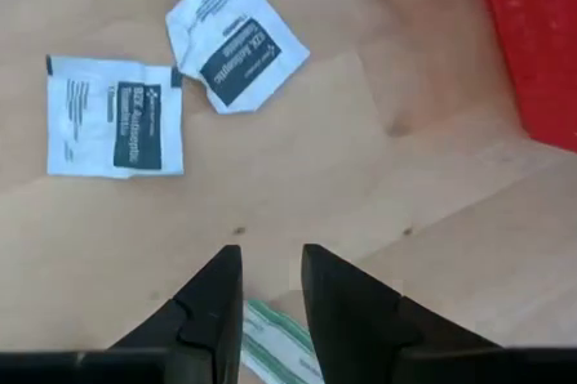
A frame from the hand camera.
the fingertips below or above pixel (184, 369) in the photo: above
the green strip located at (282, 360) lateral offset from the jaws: right: 1.3 cm
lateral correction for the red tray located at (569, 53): right: 12.6 cm
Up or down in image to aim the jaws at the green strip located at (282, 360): down
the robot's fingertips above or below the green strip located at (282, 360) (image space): above
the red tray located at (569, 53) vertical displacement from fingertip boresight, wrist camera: up: 4.9 cm
